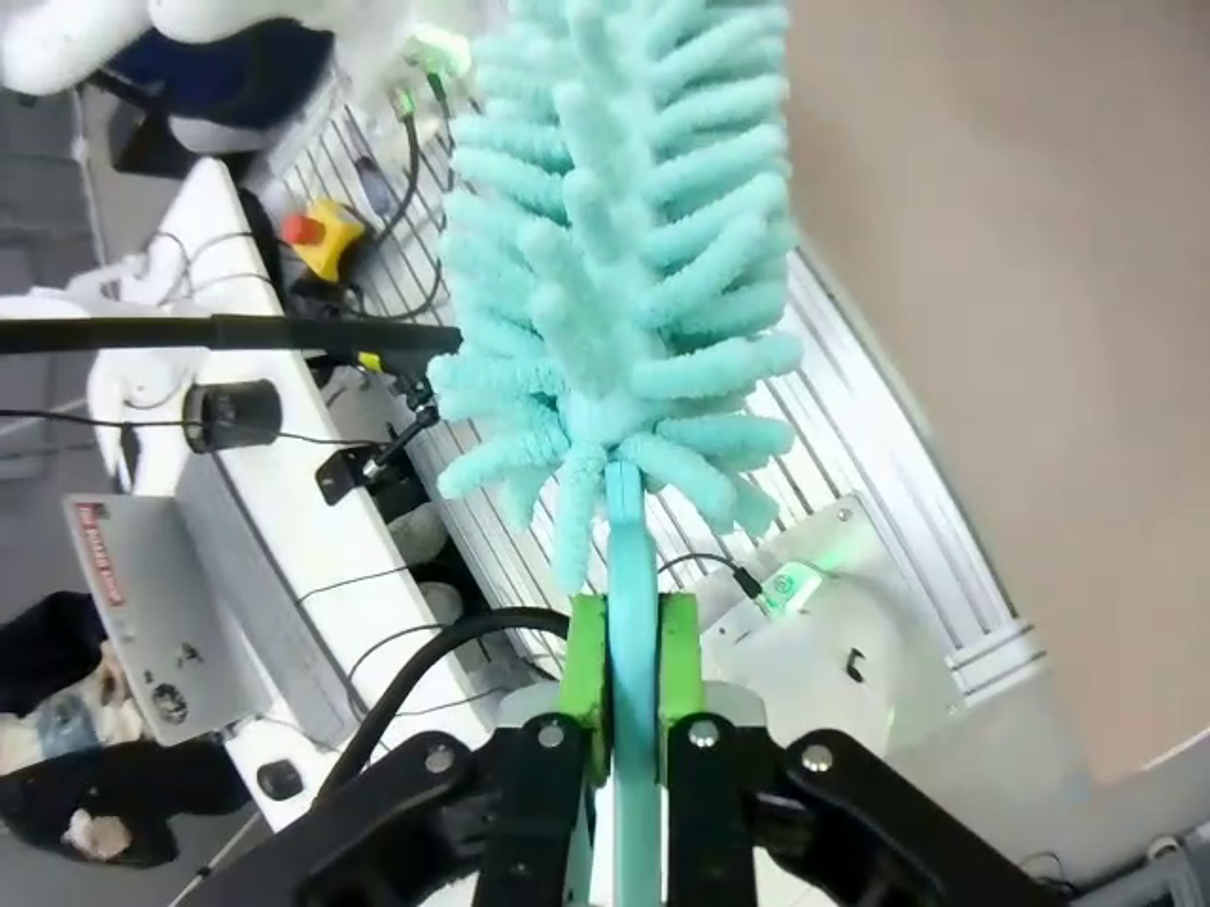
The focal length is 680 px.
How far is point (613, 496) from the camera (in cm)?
11.8
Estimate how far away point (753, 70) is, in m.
0.117
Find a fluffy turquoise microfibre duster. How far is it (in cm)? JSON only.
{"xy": [615, 246], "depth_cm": 11.3}
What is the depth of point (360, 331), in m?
0.459
